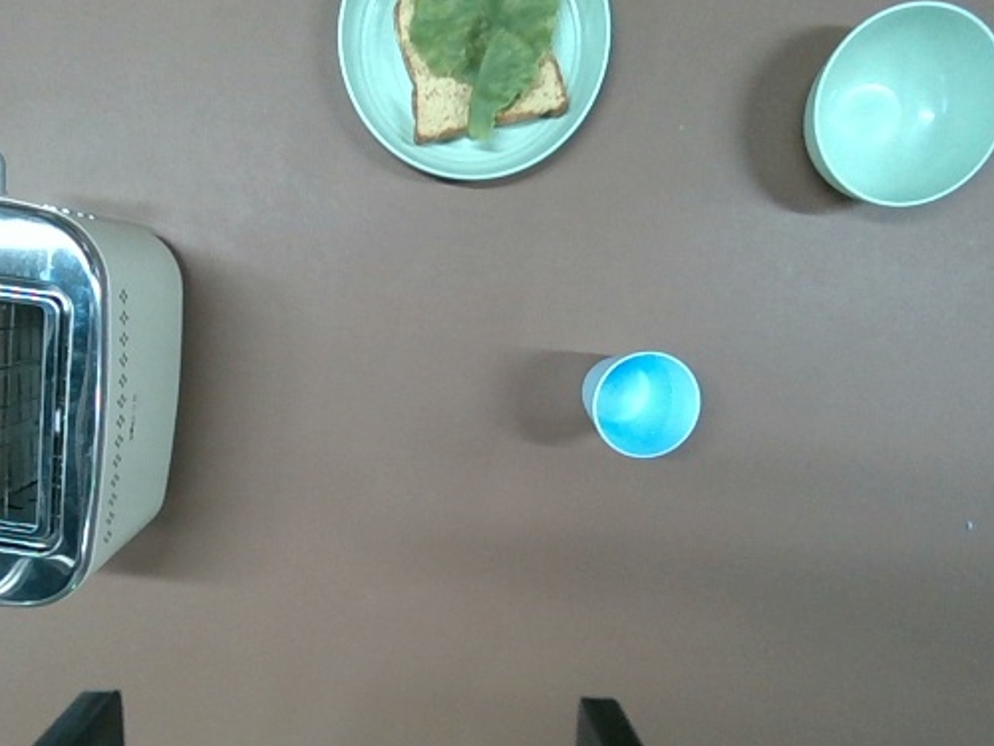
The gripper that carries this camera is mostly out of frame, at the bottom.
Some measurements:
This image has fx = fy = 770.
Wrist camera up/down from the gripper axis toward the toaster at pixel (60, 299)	up
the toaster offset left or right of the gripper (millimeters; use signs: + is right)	-188
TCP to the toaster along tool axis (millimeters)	294
